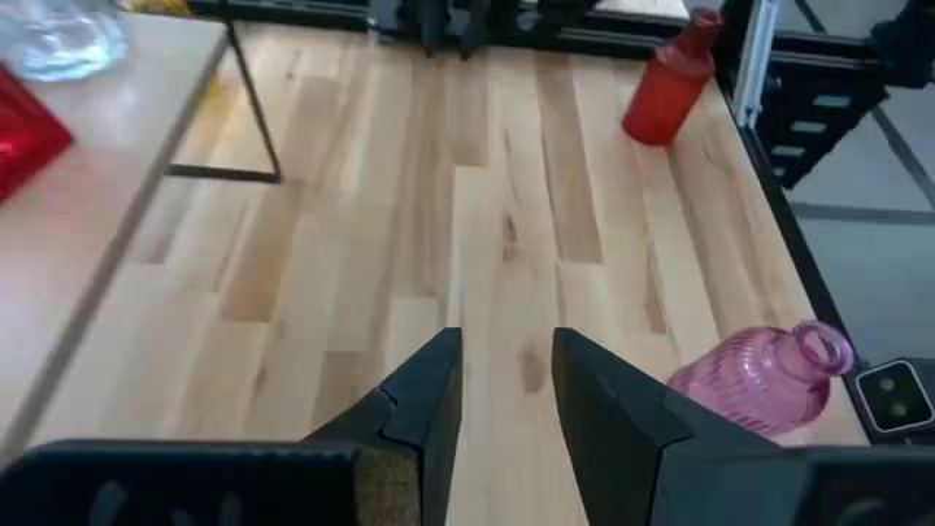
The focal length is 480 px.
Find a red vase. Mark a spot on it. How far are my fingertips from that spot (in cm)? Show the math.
Where the fingertips would meet: pixel (514, 349), depth ≈ 11.0 cm
Red vase: pixel (680, 67), depth ≈ 43.6 cm
Ahead = object depth - fingertip depth = 43.6 - 11.0 = 32.6 cm
Right of the fingertips ≈ 18.4 cm
Down from the fingertips ≈ -20.4 cm
Distance = √(ahead² + right² + down²) = √(32.6² + 18.4² + (-20.4)²) = 42.6 cm
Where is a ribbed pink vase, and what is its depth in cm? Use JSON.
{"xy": [757, 380], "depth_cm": 26.0}
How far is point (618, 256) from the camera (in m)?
0.419
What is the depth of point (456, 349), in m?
0.092
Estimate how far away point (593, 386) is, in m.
0.079
